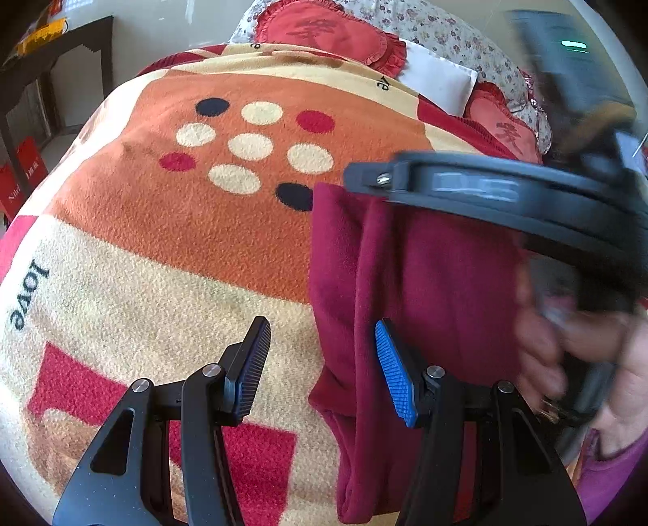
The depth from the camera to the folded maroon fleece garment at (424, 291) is 144 mm.
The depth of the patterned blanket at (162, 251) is 136 mm.
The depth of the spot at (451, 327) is 139 mm.
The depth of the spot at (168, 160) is 165 mm.
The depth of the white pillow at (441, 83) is 523 mm.
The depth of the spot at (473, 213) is 67 mm.
